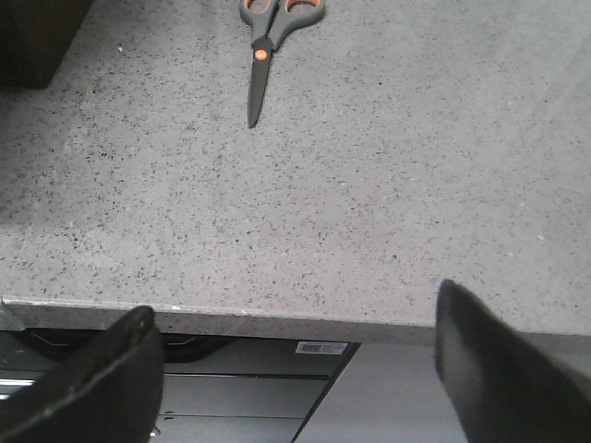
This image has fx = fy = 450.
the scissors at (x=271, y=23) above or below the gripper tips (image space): above
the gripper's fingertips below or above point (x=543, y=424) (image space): above
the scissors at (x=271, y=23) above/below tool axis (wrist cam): 8.5cm up
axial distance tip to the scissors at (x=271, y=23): 35.7cm
